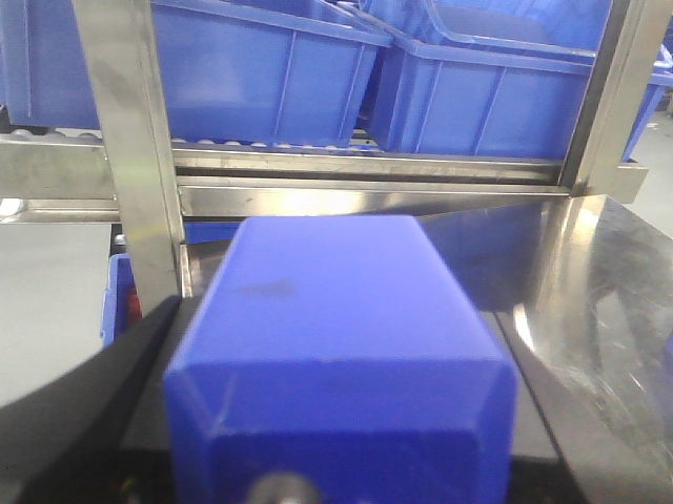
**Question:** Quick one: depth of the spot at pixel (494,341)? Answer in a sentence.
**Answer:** The spot at pixel (494,341) appears at a camera distance of 7.2 centimetres.

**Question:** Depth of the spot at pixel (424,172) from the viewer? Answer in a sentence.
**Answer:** The estimated depth of the spot at pixel (424,172) from the camera is 71.2 centimetres.

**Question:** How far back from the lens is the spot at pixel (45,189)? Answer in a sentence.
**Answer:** The distance between the lens and the spot at pixel (45,189) is 57.6 centimetres.

